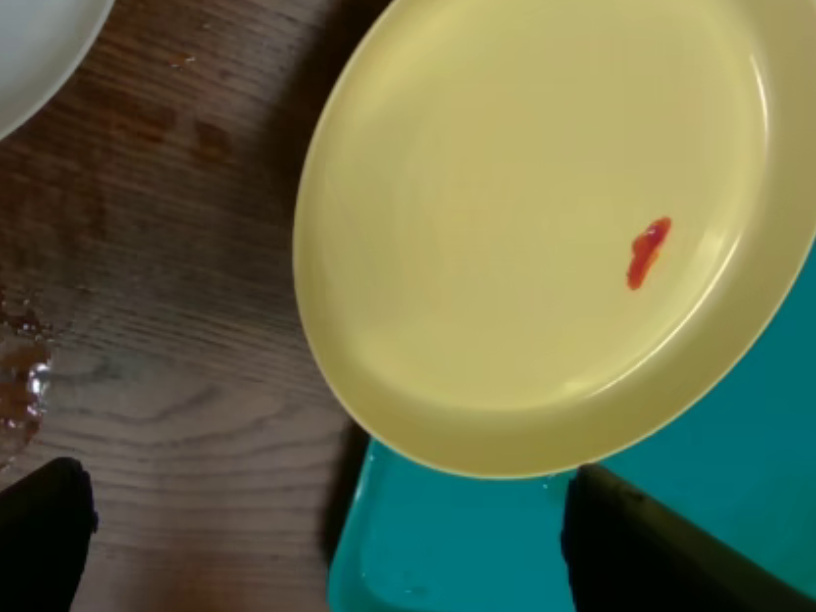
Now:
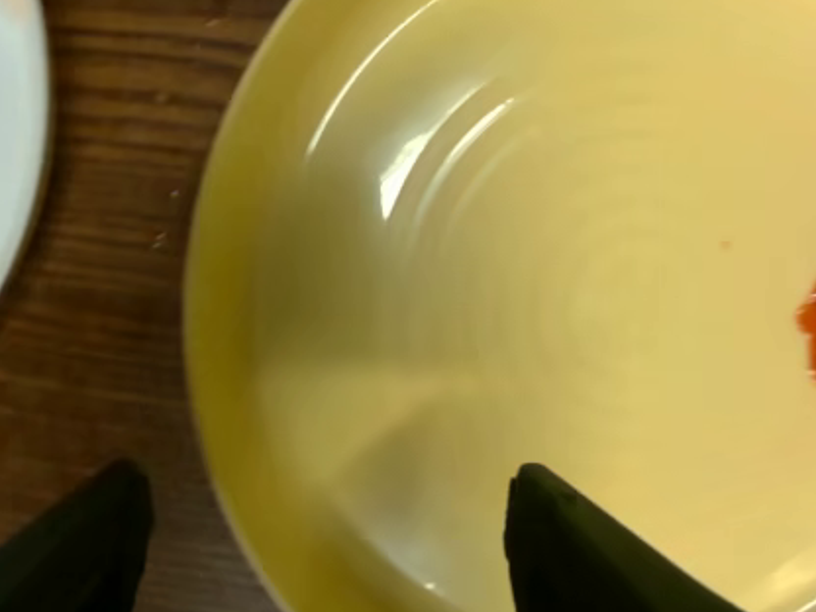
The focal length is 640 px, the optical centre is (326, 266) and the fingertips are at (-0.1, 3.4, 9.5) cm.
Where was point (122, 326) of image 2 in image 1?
[141, 128]
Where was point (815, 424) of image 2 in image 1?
[618, 306]
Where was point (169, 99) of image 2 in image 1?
out of view
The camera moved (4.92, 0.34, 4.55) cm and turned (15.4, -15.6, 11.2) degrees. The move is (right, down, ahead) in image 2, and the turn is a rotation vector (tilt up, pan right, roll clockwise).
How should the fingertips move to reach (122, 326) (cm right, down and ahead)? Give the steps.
Same point in image 1: (141, 128)
Lens distortion: small
Corrected for the turn = (141, 128) rotated by (-15.4, 15.6, -11.2) degrees = (316, 324)
Parallax in x = 316 − 122 = 194 px
Pixels from centre = 316 − 326 = -10 px
Depth = (focal length × move right − pixels from centre × move ahead) ÷ parallax = (640 × 4.92 − (-10) × 4.55) ÷ 194 = (3148.8 − (-45.5)) ÷ 194 = 3194.3 ÷ 194 = 16.5 cm
Right of the camera = (x − centre x) × depth ÷ focal length = (122 − 326) × 16.5 ÷ 640 = -5.3 cm
Down from the camera = (y − centre y) × depth ÷ focal length = (326 − 266) × 16.5 ÷ 640 = 1.5 cm
From the fingertips = (right, down, depth) − fingertips = (-5.3, 1.5, 16.5) − (-0.1, 3.4, 9.5) = (-5.2, -1.9, 7.0) cm
Between the fingers? no
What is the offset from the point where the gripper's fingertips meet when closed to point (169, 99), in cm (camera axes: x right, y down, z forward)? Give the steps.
Same point in image 1: out of view, so can't triangulate
Depth ≈ 15.9 cm
Right of the camera = (x − centre x) × depth ÷ focal length = (169 − 326) × 15.9 ÷ 640 = -3.9 cm
Down from the camera = (y − centre y) × depth ÷ focal length = (99 − 266) × 15.9 ÷ 640 = -4.1 cm
From the fingertips = (right, down, depth) − fingertips = (-3.9, -4.1, 15.9) − (-0.1, 3.4, 9.5) = (-3.8, -7.5, 6.4) cm
Between the fingers? no
